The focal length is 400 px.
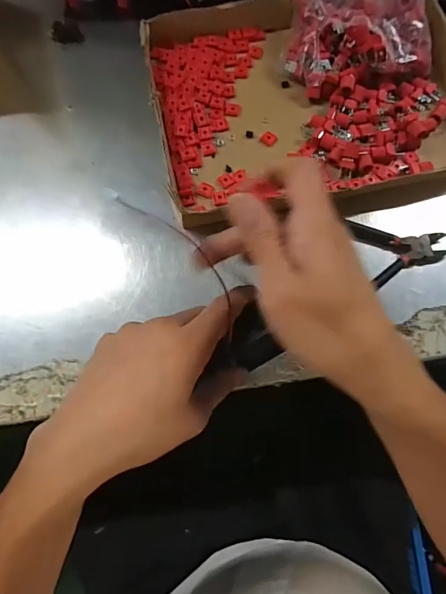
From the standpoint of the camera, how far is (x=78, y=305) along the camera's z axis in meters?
0.36

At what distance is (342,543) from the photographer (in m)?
0.49

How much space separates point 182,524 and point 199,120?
0.48 meters

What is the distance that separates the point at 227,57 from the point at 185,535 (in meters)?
0.56

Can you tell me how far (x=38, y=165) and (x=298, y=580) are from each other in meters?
0.46

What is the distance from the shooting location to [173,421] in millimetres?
238

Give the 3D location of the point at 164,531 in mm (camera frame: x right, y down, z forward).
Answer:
(-72, 291, 515)

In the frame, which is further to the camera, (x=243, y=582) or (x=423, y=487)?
(x=243, y=582)

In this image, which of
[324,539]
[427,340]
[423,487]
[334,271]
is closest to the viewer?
[334,271]

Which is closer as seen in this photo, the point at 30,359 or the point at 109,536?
the point at 30,359

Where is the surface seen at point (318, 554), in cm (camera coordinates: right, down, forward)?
(9.5, 25.5, 40.5)

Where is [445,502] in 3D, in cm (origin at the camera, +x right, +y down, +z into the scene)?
(14.0, 12.9, 25.2)

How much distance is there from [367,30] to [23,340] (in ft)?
1.39

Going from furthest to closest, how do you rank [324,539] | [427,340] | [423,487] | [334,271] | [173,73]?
1. [324,539]
2. [173,73]
3. [427,340]
4. [423,487]
5. [334,271]

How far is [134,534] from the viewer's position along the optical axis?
51.3 centimetres

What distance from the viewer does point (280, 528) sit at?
1.631 ft

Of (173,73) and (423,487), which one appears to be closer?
(423,487)

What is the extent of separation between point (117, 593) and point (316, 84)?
2.004 feet

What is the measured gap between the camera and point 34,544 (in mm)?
223

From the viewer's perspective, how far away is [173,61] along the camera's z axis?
1.379ft

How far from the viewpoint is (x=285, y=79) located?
1.366ft

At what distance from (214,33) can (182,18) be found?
0.123 ft

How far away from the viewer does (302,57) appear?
1.304ft
